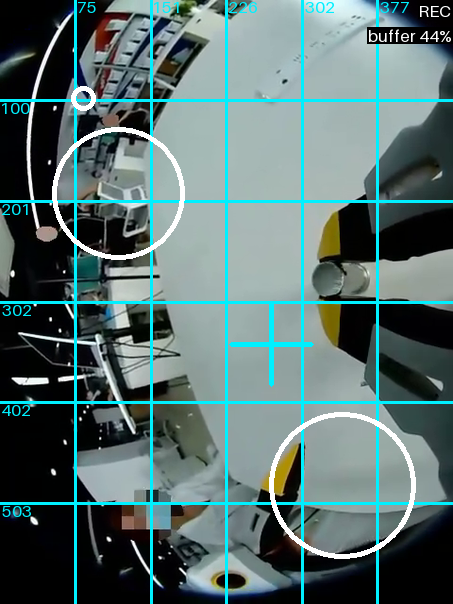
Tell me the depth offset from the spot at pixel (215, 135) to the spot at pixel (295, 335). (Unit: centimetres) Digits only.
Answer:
-7.6
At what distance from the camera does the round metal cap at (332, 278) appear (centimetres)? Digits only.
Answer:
10.0
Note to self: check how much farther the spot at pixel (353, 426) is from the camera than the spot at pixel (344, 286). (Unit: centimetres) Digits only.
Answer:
3.4
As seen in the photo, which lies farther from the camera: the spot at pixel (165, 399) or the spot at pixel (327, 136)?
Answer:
spot at pixel (165, 399)
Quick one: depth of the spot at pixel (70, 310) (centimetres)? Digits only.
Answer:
312.3
